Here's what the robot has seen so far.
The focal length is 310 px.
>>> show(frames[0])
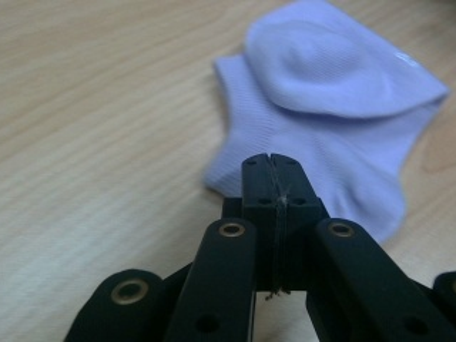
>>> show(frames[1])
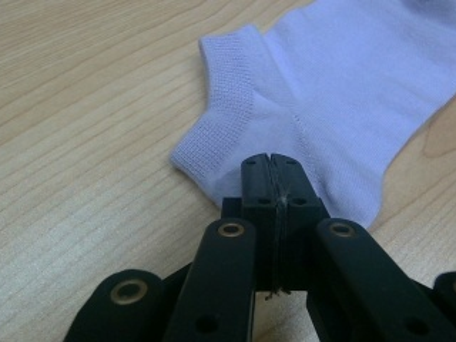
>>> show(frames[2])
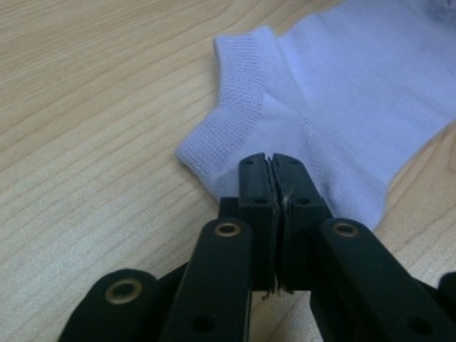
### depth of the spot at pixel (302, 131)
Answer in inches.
4.7 in

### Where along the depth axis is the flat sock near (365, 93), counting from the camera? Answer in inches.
5.3 in

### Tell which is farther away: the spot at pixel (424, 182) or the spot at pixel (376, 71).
The spot at pixel (376, 71)

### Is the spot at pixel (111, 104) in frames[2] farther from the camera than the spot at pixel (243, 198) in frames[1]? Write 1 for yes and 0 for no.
1

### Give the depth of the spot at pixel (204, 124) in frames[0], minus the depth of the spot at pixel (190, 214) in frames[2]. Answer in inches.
1.0 in

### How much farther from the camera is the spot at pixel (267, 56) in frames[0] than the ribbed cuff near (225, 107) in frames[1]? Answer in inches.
1.0 in

